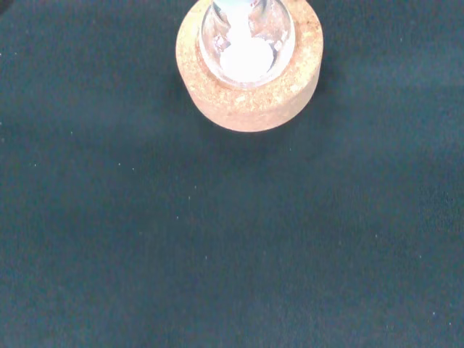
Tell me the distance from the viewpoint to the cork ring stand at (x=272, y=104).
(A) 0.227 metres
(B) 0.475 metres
(A) 0.227 metres
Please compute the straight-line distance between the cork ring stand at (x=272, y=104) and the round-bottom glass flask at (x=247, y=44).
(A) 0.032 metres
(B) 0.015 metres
(A) 0.032 metres
